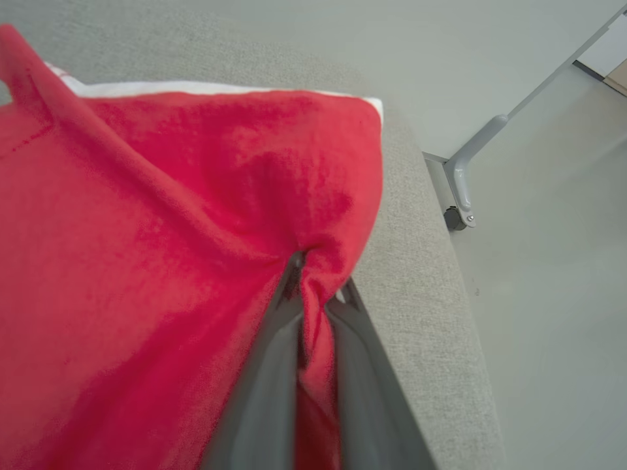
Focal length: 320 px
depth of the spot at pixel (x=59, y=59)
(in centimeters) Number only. 17.4
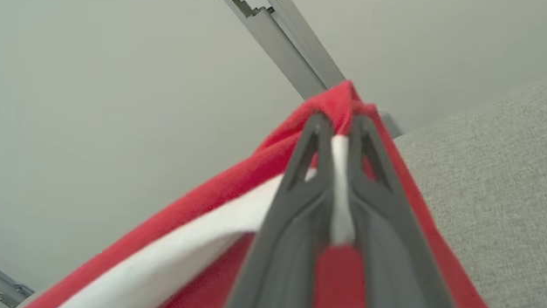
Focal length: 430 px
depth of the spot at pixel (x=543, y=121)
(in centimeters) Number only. 26.1
